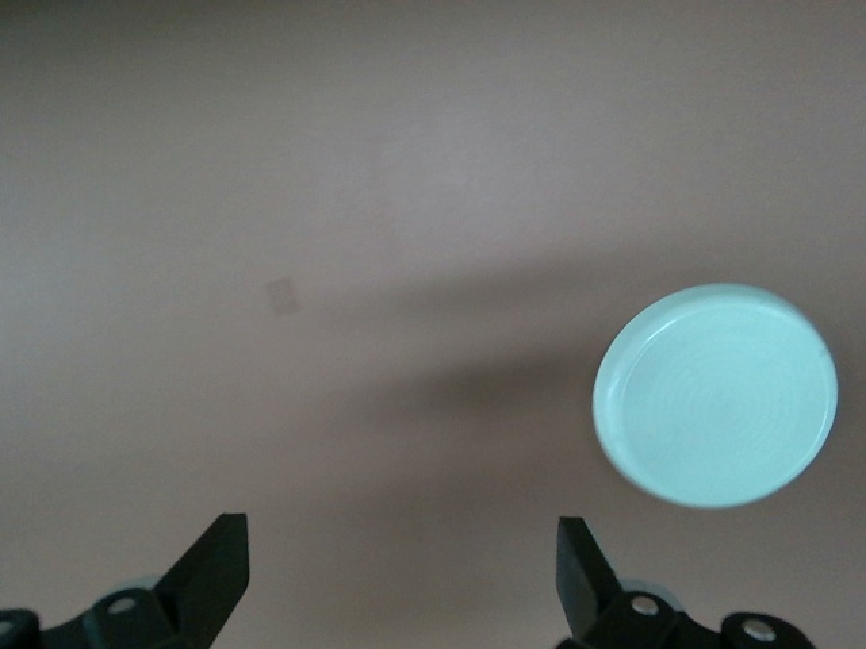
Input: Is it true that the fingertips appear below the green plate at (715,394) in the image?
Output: Yes.
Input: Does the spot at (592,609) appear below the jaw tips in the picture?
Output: Yes.
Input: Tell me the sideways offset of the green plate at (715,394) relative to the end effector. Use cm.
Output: Right 23.2 centimeters.
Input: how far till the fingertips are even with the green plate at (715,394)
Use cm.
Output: About 25.2 centimeters.
